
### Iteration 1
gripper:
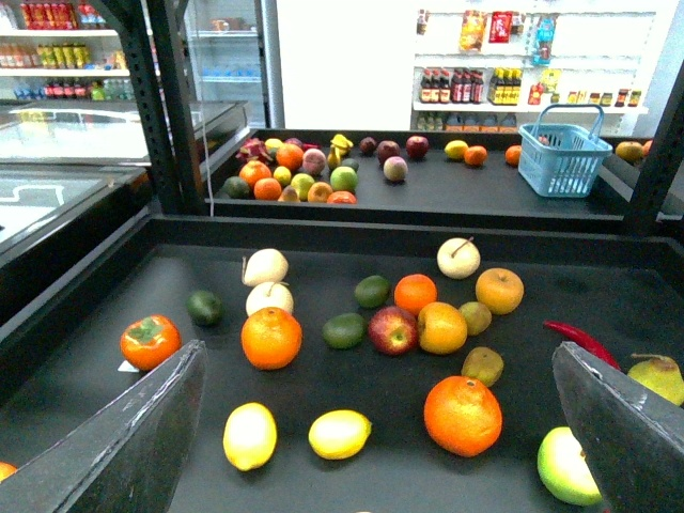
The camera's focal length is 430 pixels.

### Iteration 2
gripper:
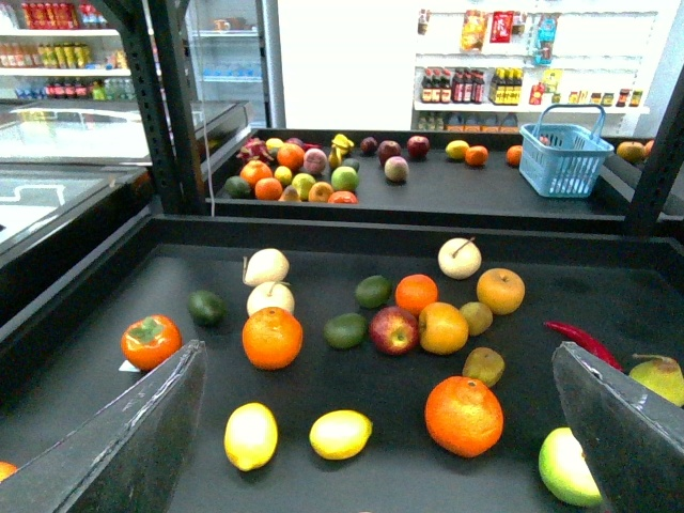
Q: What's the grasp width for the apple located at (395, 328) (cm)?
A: 8.1
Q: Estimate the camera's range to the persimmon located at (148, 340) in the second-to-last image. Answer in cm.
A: 67.0
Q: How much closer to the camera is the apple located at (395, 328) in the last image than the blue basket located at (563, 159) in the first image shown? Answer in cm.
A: 52.6
